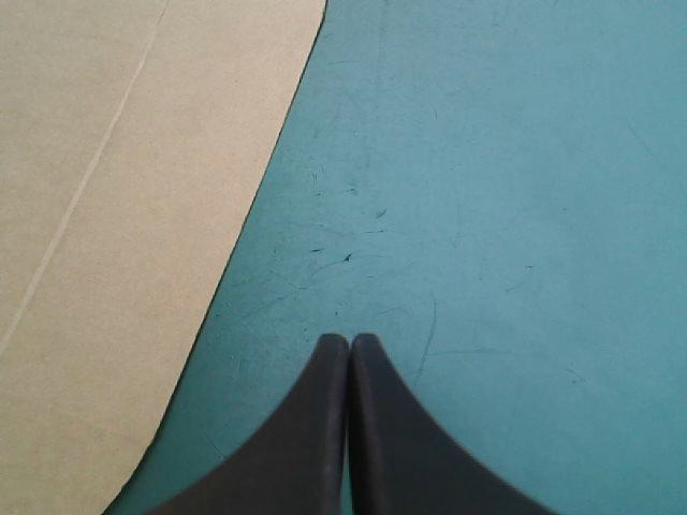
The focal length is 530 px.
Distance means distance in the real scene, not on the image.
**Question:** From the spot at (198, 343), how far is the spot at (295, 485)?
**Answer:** Around 24.4 centimeters.

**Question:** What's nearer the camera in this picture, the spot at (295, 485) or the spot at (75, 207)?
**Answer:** The spot at (295, 485).

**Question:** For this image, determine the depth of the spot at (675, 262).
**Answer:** Around 29.4 centimeters.

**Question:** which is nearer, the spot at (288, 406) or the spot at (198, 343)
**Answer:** The spot at (288, 406).

